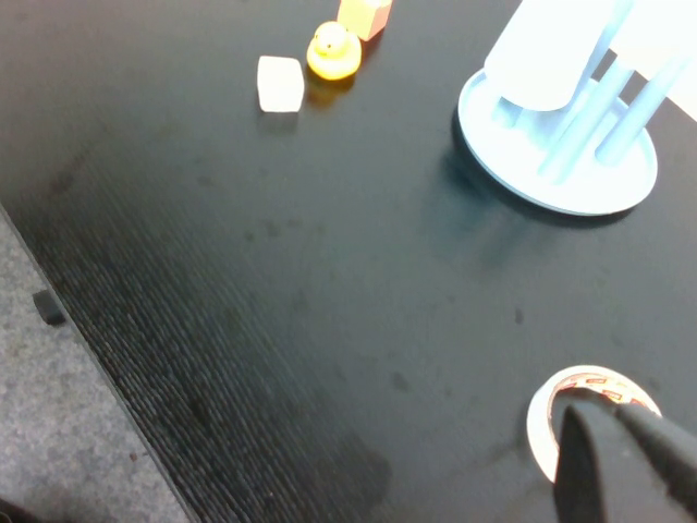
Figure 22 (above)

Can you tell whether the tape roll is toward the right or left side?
right
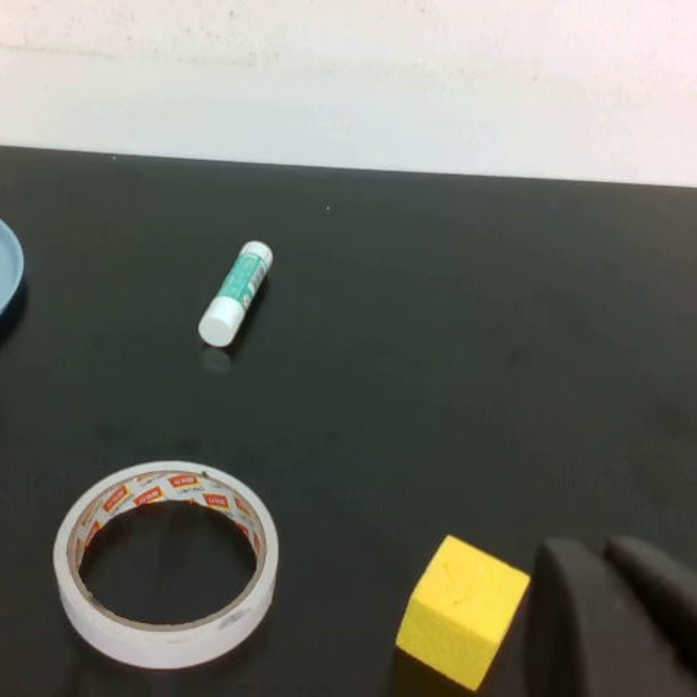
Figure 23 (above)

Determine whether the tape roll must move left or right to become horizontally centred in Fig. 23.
right
